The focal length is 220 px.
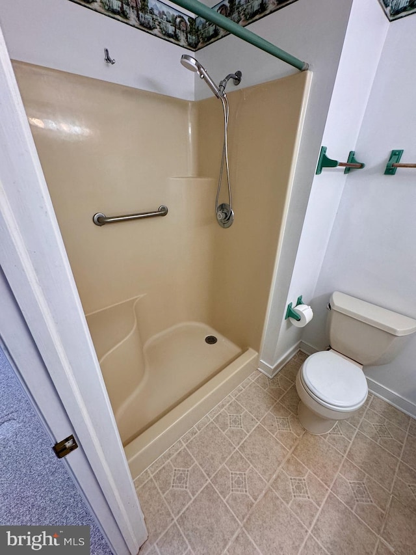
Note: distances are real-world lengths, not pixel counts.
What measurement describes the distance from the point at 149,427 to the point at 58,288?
112 cm

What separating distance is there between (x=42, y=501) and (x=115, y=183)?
5.43 feet

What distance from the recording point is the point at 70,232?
1.26 meters

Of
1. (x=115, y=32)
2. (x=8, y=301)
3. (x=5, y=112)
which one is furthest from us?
(x=115, y=32)

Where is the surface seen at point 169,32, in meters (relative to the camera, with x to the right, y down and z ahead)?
(-0.22, -1.41, 1.29)

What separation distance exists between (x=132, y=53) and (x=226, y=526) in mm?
2373

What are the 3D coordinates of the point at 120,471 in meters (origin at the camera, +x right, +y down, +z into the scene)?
(-0.26, 0.58, 0.66)

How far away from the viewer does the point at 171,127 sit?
1440 millimetres

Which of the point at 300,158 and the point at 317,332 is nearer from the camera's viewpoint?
the point at 300,158

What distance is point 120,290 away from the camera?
1.58 metres

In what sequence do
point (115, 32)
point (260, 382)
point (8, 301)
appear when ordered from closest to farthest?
1. point (8, 301)
2. point (115, 32)
3. point (260, 382)

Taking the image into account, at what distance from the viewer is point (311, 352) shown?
1809mm

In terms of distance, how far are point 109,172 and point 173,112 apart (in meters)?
0.58

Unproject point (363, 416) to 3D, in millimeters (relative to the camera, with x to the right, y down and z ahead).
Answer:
(991, 889, 1421)

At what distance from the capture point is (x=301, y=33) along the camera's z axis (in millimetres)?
934

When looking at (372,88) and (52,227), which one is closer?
(52,227)

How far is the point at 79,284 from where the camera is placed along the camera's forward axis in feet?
4.51

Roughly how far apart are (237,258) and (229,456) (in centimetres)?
117

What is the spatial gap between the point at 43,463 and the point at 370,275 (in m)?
2.14

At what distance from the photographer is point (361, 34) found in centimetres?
90

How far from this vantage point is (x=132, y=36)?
3.85ft

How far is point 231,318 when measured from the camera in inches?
70.4

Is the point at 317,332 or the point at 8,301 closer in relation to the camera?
the point at 8,301
